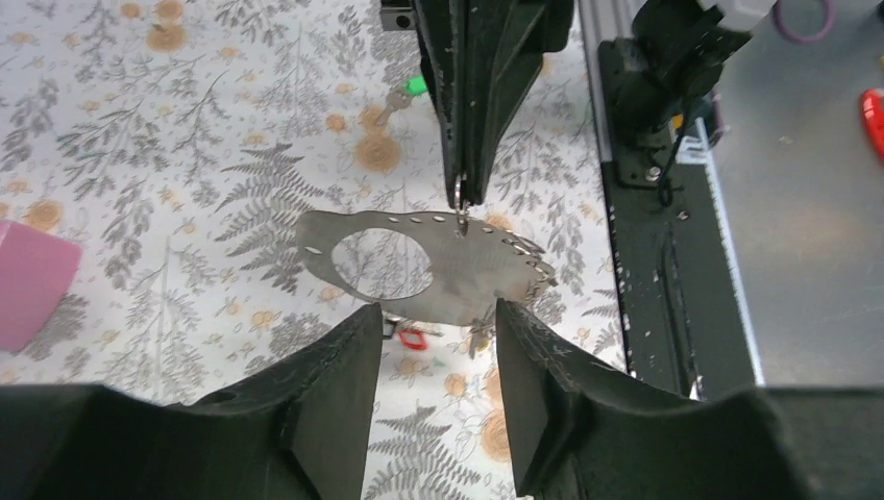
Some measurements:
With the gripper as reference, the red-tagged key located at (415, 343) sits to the left.
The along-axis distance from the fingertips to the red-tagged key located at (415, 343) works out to 0.109m.
